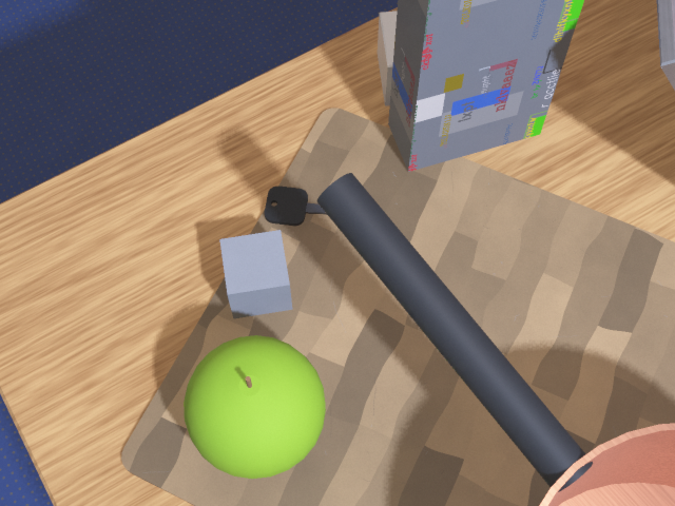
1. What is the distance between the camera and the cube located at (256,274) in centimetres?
54.2
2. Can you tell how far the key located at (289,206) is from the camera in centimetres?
59.7
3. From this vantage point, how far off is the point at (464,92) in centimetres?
55.0
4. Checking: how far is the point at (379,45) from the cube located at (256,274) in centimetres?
18.7
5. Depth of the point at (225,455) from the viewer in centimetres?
48.2
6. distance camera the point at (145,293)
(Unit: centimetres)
57.7
